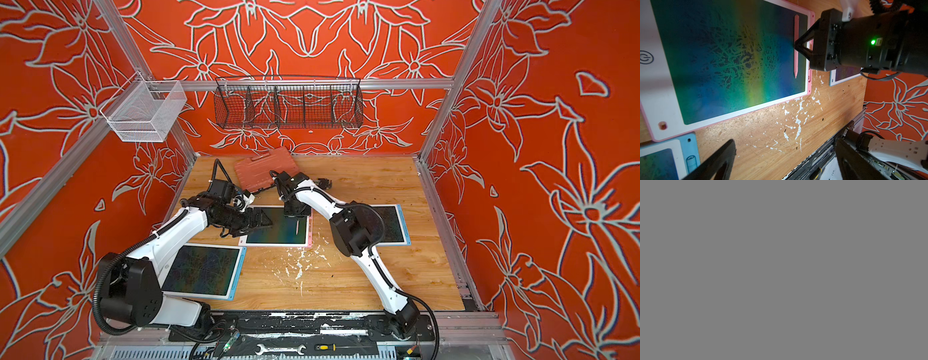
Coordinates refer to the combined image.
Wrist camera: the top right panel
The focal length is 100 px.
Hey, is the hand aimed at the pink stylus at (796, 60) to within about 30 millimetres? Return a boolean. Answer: false
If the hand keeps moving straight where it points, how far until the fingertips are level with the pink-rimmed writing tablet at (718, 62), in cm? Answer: About 8.2 centimetres along the axis.
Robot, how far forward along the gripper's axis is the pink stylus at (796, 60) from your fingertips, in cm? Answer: Estimated 17.0 centimetres.
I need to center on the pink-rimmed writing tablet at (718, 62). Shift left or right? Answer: left
